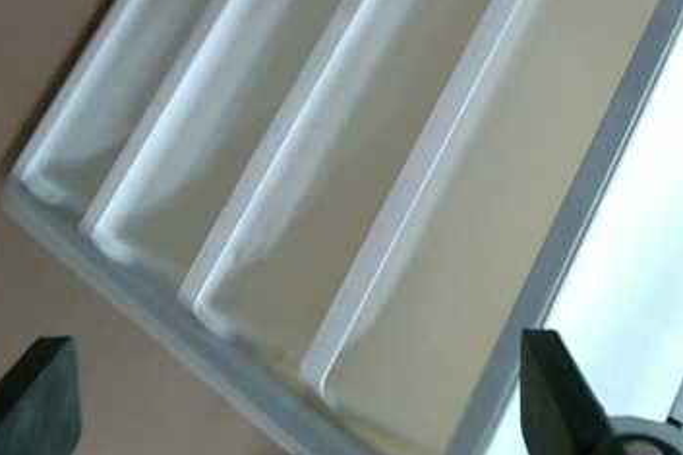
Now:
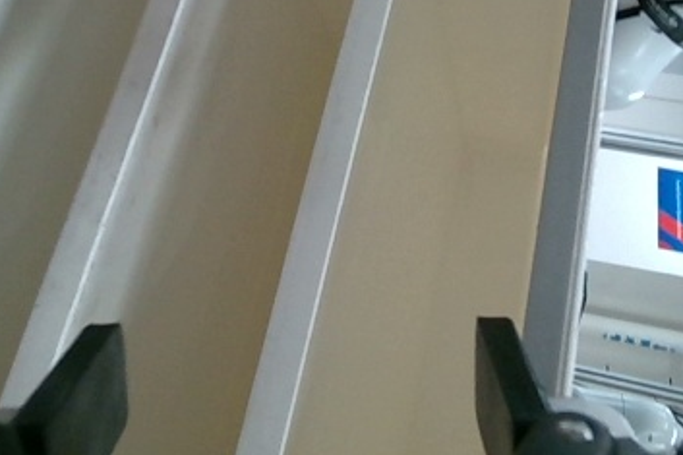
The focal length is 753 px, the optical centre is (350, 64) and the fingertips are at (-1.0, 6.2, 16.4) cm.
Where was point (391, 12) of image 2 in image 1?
out of view
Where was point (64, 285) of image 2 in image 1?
[277, 137]
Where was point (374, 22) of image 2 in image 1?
out of view
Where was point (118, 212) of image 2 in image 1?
[325, 96]
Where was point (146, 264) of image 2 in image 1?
[338, 137]
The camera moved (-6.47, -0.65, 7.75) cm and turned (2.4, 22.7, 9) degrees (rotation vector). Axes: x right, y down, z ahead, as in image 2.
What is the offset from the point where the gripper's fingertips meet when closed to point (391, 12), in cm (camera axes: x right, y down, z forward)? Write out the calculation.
In image 1: out of view, so can't triangulate
Depth ≈ 23.2 cm
Right of the camera = (x − centre x) × depth / focal length = (391 − 350) × 23.2 / 753 = 1.3 cm
Down from the camera = (y − centre y) × depth / focal length = (12 − 64) × 23.2 / 753 = -1.6 cm
Offset = (right, down, depth) − fingertips = (1.3, -1.6, 23.2) − (-1.0, 6.2, 16.4) = (2.3, -7.8, 6.8) cm
Is that point where the fingertips would close? no
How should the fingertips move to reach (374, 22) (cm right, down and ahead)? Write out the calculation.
In image 1: out of view, so can't triangulate
Depth ≈ 22.5 cm
Right of the camera = (x − centre x) × depth / focal length = (374 − 350) × 22.5 / 753 = 0.7 cm
Down from the camera = (y − centre y) × depth / focal length = (22 − 64) × 22.5 / 753 = -1.3 cm
Offset = (right, down, depth) − fingertips = (0.7, -1.3, 22.5) − (-1.0, 6.2, 16.4) = (1.7, -7.5, 6.1) cm
Is that point where the fingertips would close? no
